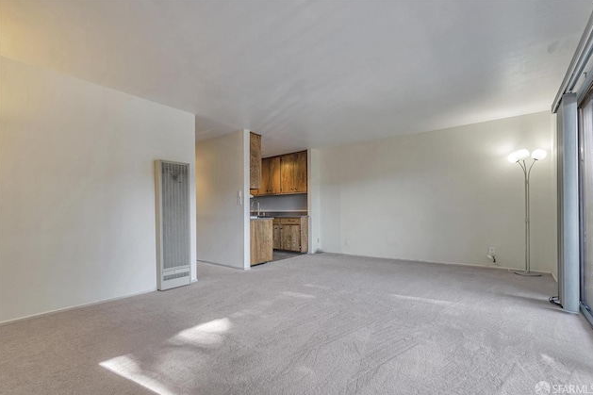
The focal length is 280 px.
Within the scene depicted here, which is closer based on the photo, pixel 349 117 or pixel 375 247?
pixel 349 117

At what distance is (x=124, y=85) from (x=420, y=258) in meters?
5.42

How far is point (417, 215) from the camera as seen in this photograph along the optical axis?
5.46 metres

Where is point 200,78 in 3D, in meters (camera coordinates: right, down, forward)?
(-1.03, -1.27, 3.03)

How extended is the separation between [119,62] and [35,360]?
2.52 m

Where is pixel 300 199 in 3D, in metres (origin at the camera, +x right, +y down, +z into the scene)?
(0.10, 0.05, 7.46)

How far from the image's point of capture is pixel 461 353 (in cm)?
200

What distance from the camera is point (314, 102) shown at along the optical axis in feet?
12.3

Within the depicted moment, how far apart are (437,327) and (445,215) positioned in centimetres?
321

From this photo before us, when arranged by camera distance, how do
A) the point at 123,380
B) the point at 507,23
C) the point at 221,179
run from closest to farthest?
the point at 123,380 < the point at 507,23 < the point at 221,179

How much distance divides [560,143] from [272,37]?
308 cm

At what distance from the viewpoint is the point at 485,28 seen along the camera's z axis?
2.22 metres

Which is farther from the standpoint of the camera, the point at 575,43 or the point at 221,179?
the point at 221,179

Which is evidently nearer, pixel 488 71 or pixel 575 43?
pixel 575 43

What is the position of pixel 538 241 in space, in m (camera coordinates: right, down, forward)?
(3.74, 0.68, 4.36)

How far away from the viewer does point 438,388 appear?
1608mm

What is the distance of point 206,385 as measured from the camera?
65.6 inches

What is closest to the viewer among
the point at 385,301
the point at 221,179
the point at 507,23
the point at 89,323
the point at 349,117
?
the point at 507,23

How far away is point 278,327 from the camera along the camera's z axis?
2.47 metres

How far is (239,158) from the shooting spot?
5004 millimetres

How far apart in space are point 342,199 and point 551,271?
3731mm

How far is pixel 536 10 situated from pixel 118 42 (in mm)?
3223

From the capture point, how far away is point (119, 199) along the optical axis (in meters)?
3.36
